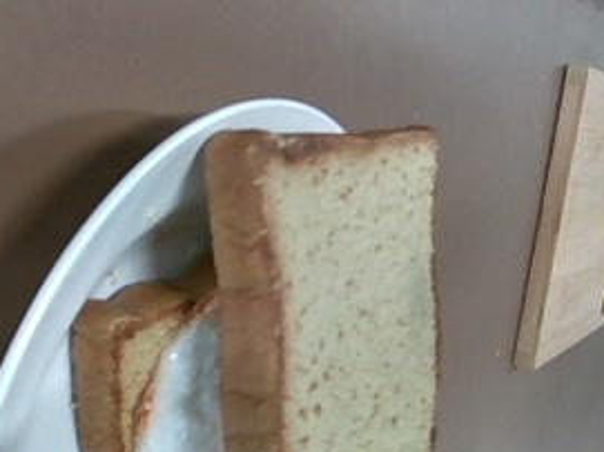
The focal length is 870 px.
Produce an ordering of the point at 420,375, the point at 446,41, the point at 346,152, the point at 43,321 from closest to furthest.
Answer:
1. the point at 43,321
2. the point at 346,152
3. the point at 420,375
4. the point at 446,41

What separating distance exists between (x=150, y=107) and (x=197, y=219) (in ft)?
0.120

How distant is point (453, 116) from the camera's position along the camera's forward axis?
19.03 inches

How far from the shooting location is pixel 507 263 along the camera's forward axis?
2.072 ft

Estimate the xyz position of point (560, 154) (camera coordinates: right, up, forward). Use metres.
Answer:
(0.191, 0.055, 0.680)

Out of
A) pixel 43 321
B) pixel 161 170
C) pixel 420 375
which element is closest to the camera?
pixel 43 321

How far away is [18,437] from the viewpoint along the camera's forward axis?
21.5 cm

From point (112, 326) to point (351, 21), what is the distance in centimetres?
18.5

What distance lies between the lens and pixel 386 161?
0.924 ft

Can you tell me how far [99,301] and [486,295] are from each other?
0.406 m

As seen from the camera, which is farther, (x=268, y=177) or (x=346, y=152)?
(x=346, y=152)

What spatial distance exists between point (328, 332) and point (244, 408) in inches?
1.38

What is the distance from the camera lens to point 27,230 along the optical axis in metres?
0.222

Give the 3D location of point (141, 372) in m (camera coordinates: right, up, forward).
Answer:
(-0.044, -0.040, 0.237)

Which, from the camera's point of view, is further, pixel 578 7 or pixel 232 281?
pixel 578 7

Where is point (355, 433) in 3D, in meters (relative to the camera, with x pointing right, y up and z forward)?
(0.015, -0.062, 0.270)

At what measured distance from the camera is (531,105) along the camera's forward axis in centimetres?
60.7

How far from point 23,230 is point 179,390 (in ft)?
0.215

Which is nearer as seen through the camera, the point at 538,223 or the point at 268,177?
the point at 268,177

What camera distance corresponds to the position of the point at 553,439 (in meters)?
0.883

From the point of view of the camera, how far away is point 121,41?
23.9 cm

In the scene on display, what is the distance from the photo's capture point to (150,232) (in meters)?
0.244

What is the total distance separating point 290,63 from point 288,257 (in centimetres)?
11.3
